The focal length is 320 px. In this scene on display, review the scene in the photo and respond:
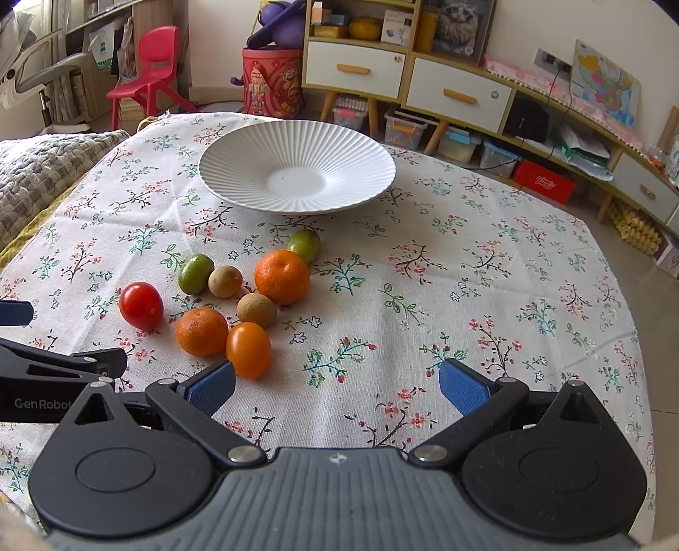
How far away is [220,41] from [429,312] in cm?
166.1

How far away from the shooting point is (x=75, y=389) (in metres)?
0.076

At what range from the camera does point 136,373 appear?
0.183 m

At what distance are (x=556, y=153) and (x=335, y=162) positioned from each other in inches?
42.50

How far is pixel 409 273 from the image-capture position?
27.5cm

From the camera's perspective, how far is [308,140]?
0.369m

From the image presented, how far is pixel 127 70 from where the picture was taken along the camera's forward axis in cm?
99.6

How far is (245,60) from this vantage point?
987 mm

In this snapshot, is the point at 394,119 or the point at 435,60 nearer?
the point at 435,60

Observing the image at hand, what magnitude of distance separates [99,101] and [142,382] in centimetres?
209.3

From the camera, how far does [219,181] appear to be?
0.282 meters

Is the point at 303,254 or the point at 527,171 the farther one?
the point at 527,171

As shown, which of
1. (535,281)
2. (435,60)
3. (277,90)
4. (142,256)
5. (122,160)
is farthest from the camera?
(277,90)

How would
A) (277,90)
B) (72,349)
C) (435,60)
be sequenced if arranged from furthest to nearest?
(277,90) > (435,60) > (72,349)

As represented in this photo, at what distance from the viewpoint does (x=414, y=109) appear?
100.2cm

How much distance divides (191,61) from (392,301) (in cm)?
178.1

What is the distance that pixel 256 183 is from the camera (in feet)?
1.045

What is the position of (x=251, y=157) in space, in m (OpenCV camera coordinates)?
(-0.100, -0.155, 0.339)

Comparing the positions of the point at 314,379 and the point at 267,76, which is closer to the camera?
the point at 314,379

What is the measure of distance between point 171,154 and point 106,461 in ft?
1.436

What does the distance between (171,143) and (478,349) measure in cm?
46.7

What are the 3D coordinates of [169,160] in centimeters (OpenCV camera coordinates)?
(-22.7, -17.4, 35.9)

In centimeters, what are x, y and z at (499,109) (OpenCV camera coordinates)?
(57.8, -63.7, 88.2)
